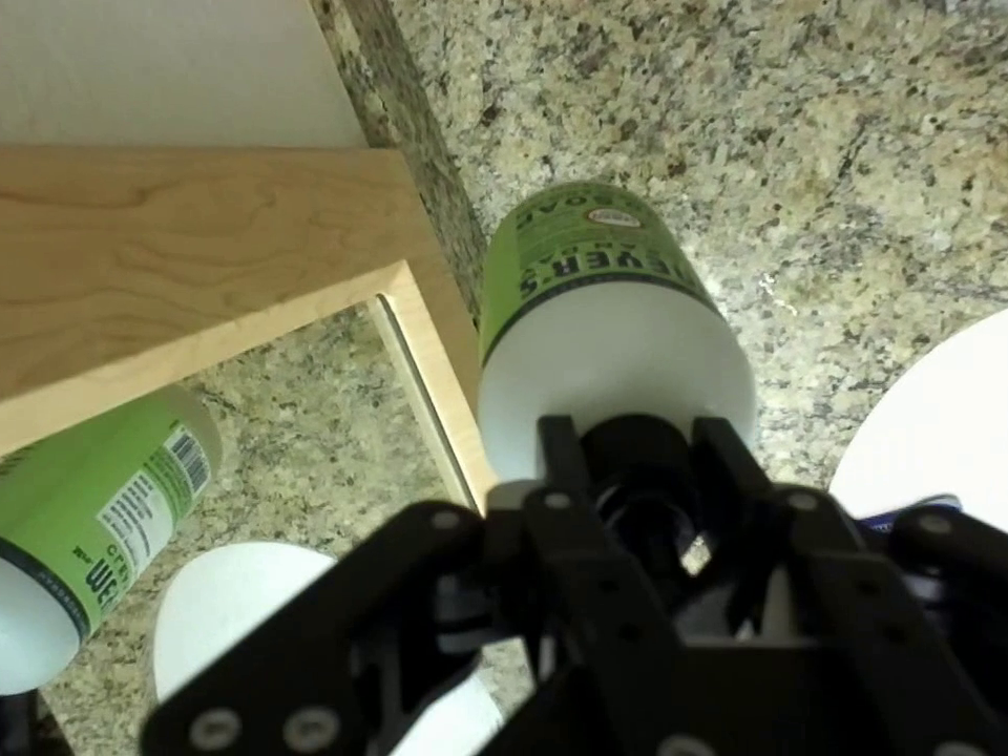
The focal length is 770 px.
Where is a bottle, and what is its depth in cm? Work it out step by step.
Pixel: (608, 339)
Endpoints: (481, 342), (713, 305)
Span in pixels = √((713 − 481)² + (342 − 305)²) = 235 px
Physical span ≈ 5.6 cm
Distance = focal length × physical span / span in pixels = 770 × 5.6 / 235 = 18.3 cm
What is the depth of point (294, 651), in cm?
9.1
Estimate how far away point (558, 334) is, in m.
0.174
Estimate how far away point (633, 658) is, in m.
0.083
